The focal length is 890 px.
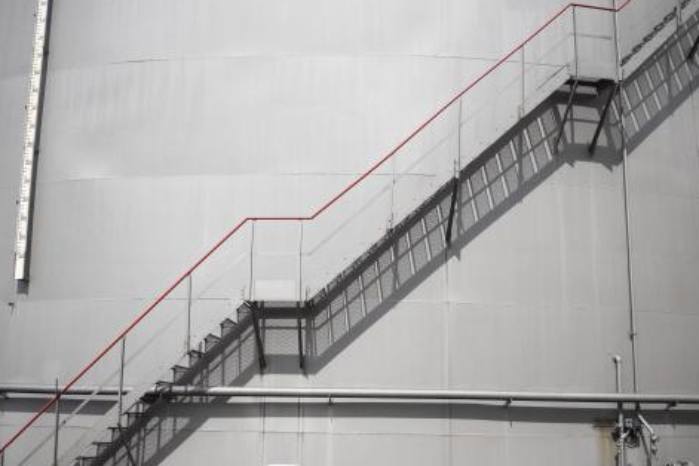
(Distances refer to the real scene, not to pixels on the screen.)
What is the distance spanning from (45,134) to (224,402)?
207 inches

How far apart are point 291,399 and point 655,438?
5.29 metres

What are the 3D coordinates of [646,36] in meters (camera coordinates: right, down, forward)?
(4.77, -3.16, 14.32)

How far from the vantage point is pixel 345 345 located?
12.9 meters

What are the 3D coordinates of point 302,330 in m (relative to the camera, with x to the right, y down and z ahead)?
(-0.69, 1.41, 12.92)

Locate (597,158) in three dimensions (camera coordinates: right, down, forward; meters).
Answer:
(3.86, -1.17, 13.89)

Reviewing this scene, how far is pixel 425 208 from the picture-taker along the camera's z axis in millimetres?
13242

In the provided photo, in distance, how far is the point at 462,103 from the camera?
44.2 ft

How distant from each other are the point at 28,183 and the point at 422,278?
6.32 metres

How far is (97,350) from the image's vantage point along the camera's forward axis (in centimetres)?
1330

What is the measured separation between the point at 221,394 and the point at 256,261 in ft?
6.35

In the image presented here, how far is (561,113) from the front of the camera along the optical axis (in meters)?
13.9

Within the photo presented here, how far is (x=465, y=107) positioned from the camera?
1348 cm

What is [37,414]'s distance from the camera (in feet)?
41.9

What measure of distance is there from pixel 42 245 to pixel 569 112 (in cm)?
843

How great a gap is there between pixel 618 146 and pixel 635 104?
807 mm

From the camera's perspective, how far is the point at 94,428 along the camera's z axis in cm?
1219

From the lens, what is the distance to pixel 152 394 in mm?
12812
